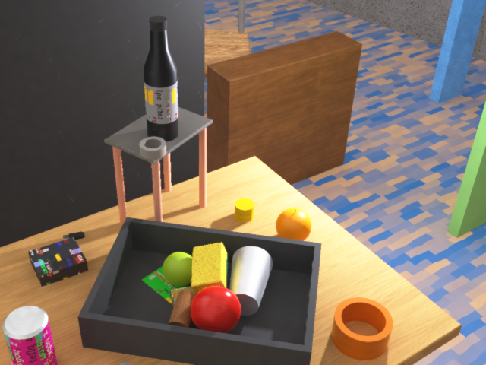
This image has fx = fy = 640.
From the camera, the box seen at 58,261 is more distant than pixel 118,319 by 16.9 cm.
Of pixel 372,178 and the bottle seen at 160,84, the one sitting further away is pixel 372,178.
Seen from the camera, the sponge seen at 209,266 lies at a depth of 113.2 cm.
In this image, pixel 467,281 is behind pixel 130,311 by roughly 113.2 cm.
Pixel 365,310 is at a depth of 112.9 cm.
As for pixel 243,205 and pixel 396,167, the farther away is pixel 396,167.
